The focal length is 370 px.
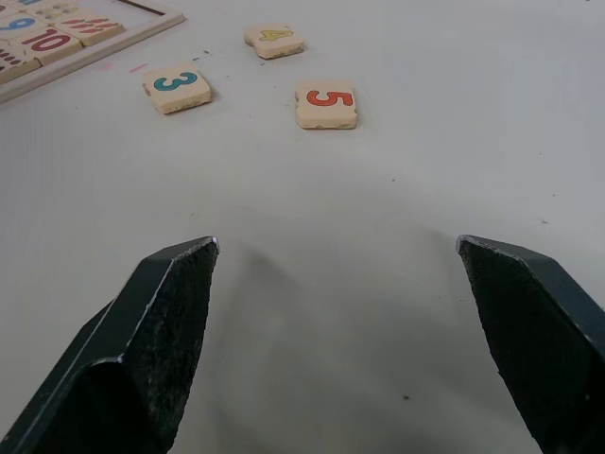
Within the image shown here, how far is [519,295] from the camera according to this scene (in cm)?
7.3

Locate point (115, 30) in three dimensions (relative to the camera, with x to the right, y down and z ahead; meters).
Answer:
(-0.117, -0.121, 0.229)

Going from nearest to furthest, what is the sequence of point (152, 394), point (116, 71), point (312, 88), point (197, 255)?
point (152, 394) < point (197, 255) < point (312, 88) < point (116, 71)

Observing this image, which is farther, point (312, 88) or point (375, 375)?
point (312, 88)

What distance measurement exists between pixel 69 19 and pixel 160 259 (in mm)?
245

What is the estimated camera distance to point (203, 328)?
0.095 m

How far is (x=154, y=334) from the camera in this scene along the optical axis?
0.063 meters

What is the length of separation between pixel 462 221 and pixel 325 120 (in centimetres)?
7.3

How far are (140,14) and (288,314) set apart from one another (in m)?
0.242

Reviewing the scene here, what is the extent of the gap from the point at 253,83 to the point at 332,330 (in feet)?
0.450

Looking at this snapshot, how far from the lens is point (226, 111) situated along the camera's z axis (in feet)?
0.571

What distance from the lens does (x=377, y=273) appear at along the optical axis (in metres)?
0.114

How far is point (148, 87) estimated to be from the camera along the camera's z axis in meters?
0.181

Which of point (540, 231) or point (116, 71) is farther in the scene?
point (116, 71)

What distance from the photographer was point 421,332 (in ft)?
0.331

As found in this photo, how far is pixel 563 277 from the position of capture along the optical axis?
0.069m

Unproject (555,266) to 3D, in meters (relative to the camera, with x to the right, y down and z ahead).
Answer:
(0.050, 0.008, 0.072)

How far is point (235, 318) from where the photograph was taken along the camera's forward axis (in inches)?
4.14

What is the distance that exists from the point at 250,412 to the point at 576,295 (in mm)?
74

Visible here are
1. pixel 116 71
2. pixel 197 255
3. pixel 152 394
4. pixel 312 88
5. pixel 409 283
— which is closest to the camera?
pixel 152 394

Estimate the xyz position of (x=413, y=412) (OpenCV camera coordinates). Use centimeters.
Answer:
(2.7, 4.5, 8.7)

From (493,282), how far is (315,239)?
56 millimetres

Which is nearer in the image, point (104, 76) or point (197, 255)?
point (197, 255)
